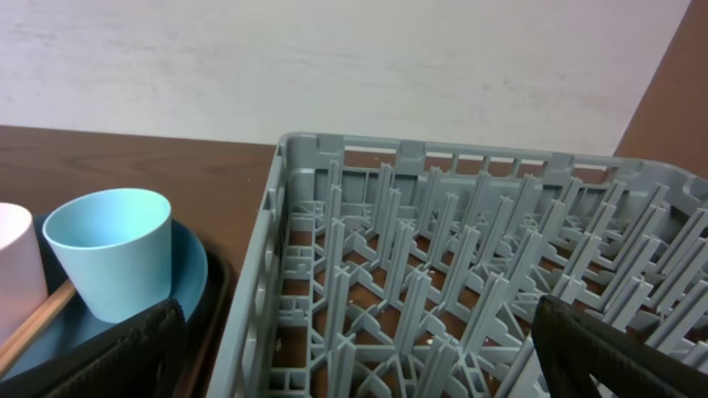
Describe the light-blue cup's position with the gripper's fingertips as the reference point: three values x, y, z in inches, camera axes x right, y down, z forward.
Answer:
(-7.5, -0.3, 7.2)
